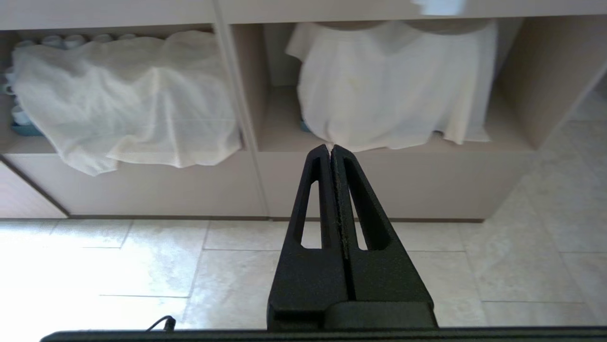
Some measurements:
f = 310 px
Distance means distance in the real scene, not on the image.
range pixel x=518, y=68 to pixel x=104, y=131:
134.4 cm
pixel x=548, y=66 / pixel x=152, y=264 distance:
143.8 cm
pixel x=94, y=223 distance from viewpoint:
126.4 cm
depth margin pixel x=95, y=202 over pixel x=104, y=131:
20.4 cm
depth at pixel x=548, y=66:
84.1 cm
